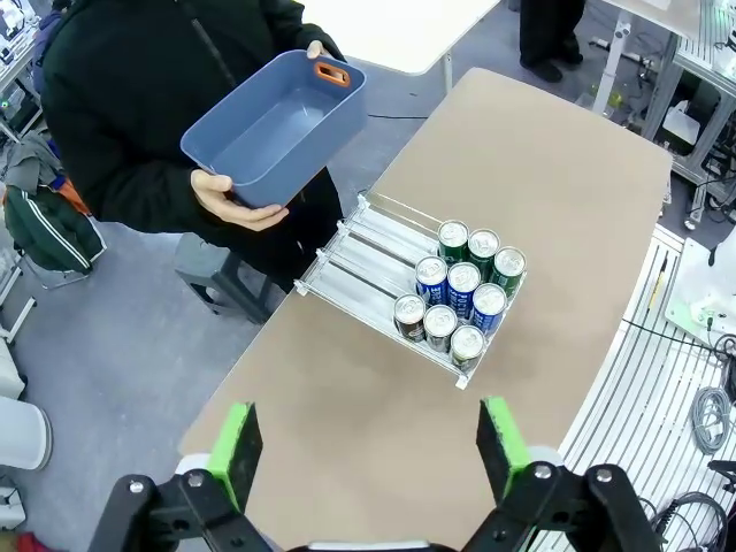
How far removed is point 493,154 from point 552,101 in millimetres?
254

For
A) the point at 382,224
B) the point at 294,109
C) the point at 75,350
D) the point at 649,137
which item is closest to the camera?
the point at 294,109

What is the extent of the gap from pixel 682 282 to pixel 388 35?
1100mm

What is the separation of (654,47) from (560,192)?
2.623 m

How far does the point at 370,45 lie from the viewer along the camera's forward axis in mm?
1135

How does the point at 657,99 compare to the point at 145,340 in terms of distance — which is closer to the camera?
the point at 657,99

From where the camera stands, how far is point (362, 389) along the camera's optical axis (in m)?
0.729

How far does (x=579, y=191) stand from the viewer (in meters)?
0.810

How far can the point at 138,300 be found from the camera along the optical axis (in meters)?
1.963

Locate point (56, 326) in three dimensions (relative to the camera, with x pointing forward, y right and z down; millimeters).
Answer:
(2002, -1908, 286)

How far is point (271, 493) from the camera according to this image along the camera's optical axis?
0.675 metres

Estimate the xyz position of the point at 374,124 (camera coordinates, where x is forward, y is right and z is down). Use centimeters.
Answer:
(220.6, 2.6, -86.4)

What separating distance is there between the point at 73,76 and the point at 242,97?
291mm

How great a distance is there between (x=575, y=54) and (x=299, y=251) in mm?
2283

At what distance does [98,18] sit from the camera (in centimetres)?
43.8

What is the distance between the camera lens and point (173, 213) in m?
0.602

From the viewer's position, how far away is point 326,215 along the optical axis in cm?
108.1

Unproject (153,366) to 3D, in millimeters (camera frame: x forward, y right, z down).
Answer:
(1794, -1051, 424)

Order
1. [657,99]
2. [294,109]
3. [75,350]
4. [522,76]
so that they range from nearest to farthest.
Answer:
[294,109] < [657,99] < [75,350] < [522,76]

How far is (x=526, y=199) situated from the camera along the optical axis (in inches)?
32.41

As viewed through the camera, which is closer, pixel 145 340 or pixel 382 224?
pixel 382 224

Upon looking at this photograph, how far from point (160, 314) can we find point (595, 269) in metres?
1.913

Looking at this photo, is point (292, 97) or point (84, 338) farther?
point (84, 338)
